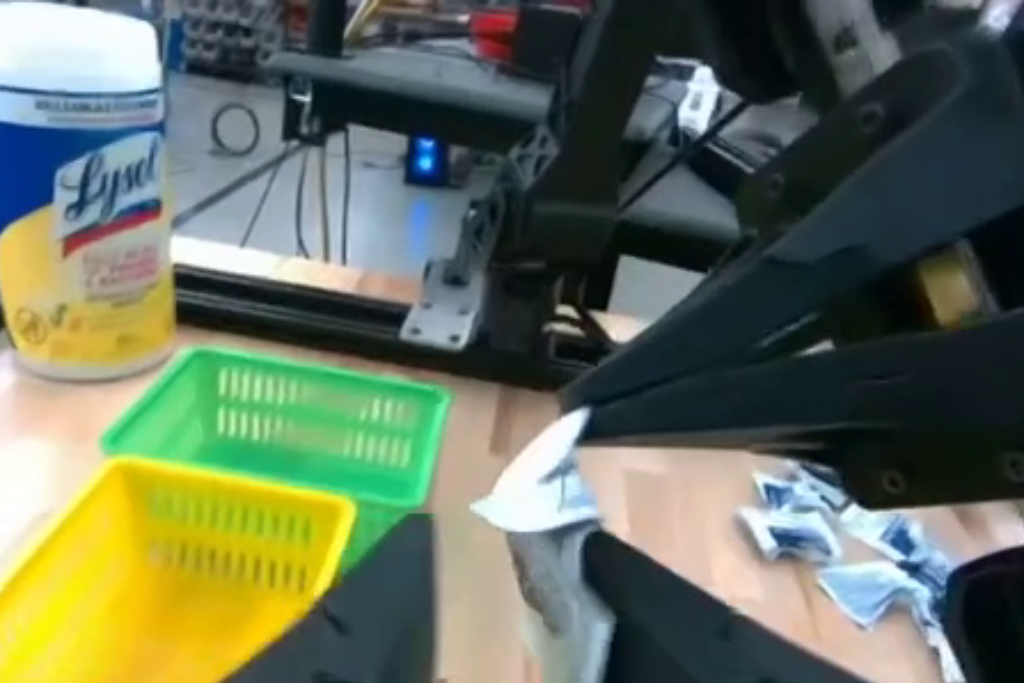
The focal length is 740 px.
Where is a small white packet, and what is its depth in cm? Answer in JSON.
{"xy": [791, 535], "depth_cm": 43.0}
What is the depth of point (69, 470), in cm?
40.7
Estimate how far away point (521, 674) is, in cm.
32.7
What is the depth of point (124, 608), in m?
0.32
